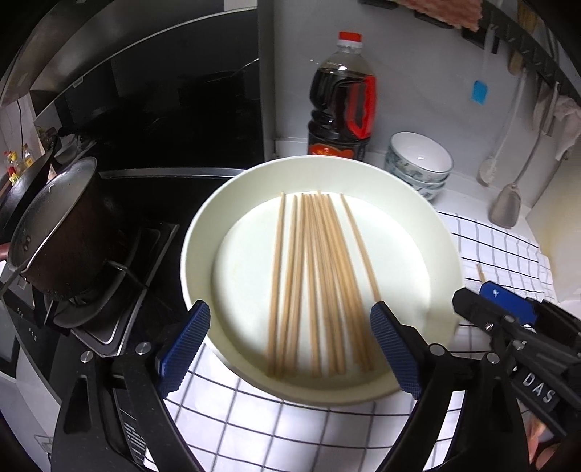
How far off is the dark soy sauce bottle at <341, 105> from whoever took this picture?
25.4 cm
Camera distance of the cream plate at <203, 232>?
22.9 cm
which one is more distant the spot at pixel <328, 186> or the spot at pixel <321, 96>
the spot at pixel <328, 186>
Of the spot at pixel <179, 122> and the spot at pixel <352, 364>, which sits deeper in the scene?
the spot at pixel <179, 122>
how far behind the spot at pixel <337, 319>, depth-wise, is the spot at pixel <223, 208>?
4.8 cm
Q: distance between the dark soy sauce bottle at <341, 105> and the cream plate at <203, 232>?
23.9 cm
